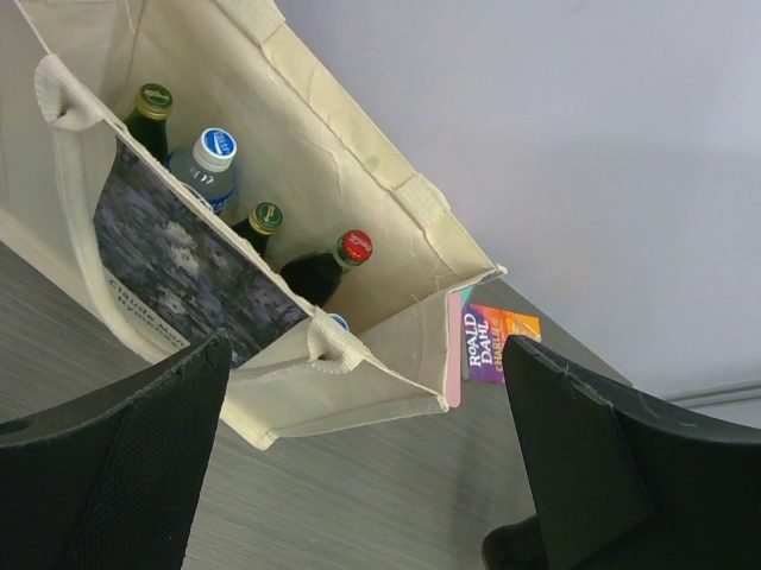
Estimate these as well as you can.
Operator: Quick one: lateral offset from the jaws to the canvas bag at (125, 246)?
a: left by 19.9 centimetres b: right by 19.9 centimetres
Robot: a
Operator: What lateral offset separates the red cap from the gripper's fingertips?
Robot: left by 1.4 centimetres
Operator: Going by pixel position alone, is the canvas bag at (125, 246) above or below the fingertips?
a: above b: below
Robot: a
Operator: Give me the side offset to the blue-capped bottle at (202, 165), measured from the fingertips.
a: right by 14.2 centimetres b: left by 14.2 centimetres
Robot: b
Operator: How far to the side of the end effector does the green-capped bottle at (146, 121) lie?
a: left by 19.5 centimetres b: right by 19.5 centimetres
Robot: a
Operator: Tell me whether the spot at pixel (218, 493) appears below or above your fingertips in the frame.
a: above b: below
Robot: b
